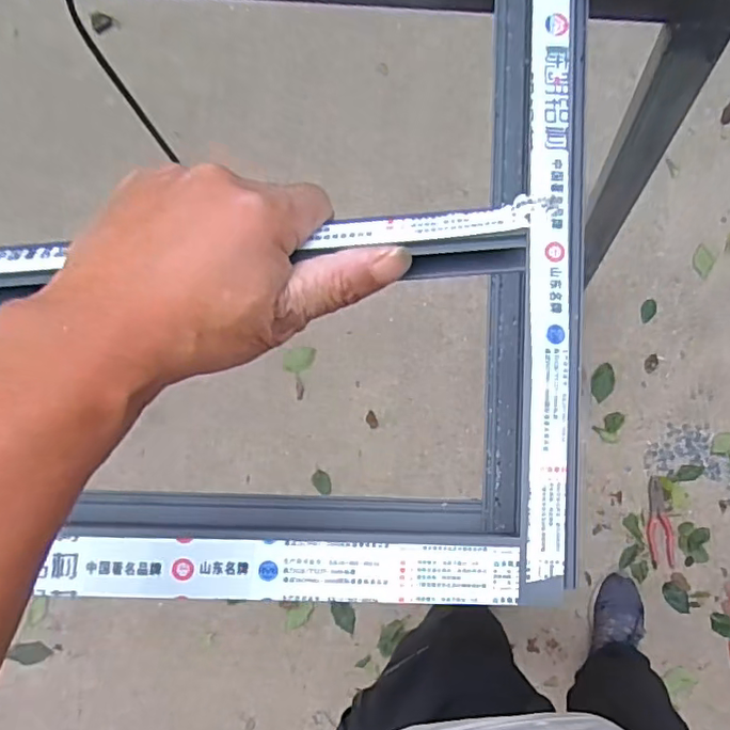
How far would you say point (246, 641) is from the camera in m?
1.28

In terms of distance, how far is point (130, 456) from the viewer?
1.37 m

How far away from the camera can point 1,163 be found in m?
1.54

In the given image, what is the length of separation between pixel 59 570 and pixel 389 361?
0.99 metres

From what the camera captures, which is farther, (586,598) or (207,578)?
(586,598)

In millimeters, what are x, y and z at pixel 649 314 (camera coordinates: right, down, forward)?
(624, -107, 1285)

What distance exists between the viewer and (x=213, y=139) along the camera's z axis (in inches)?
56.01

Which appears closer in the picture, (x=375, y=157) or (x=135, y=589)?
(x=135, y=589)

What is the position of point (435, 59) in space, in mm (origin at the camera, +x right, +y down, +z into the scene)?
(170, -635, 1423)

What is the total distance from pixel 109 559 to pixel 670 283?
1.24 m

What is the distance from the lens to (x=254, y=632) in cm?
128.3

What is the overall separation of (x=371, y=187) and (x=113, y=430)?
4.223ft

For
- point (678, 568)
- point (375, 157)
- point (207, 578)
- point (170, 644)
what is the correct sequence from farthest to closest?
1. point (375, 157)
2. point (170, 644)
3. point (678, 568)
4. point (207, 578)

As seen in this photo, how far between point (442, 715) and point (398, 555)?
149mm

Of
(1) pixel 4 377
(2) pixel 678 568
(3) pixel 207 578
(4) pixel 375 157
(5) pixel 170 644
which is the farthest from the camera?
(4) pixel 375 157

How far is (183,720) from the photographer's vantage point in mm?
1274

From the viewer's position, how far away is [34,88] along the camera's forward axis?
1.54 meters

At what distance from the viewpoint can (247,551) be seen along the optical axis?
1.322ft

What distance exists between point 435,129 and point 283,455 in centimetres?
80.3

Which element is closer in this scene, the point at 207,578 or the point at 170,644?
the point at 207,578

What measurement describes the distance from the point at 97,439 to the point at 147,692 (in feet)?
4.10

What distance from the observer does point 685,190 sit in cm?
130.6

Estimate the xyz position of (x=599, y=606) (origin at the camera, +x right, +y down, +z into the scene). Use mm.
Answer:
(488, 505, 1160)
